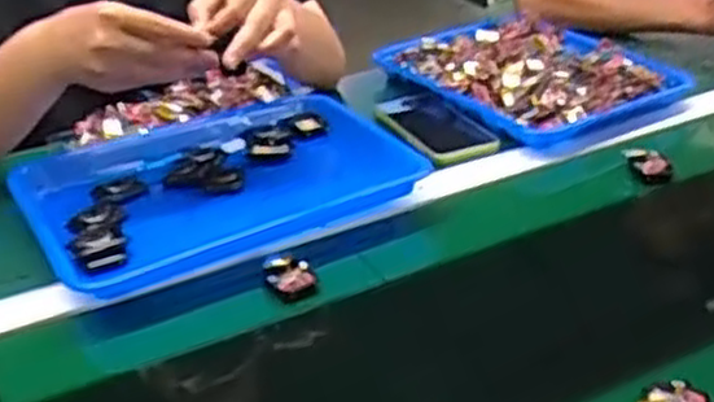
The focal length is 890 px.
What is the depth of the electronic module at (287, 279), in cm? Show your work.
Opposite edges: (264, 279), (317, 279)
Physical span ≈ 4.4 cm
Apparent span = 317 - 264 = 53 px
Depth = focal length · physical span / apparent span = 890 · 4.4 / 53 = 73.9 cm
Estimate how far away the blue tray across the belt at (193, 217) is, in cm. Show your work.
Opposite edges: (51, 268), (412, 147)
Physical span ≈ 36.0 cm
Apparent span = √((412 - 51)² + (268 - 147)²) = 381 px
Depth = focal length · physical span / apparent span = 890 · 36.0 / 381 = 84.1 cm
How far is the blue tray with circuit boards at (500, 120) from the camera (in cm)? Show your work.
Opposite edges: (373, 53), (688, 95)
Physical span ≈ 36.0 cm
Apparent span = √((688 - 373)² + (95 - 53)²) = 318 px
Depth = focal length · physical span / apparent span = 890 · 36.0 / 318 = 100.8 cm
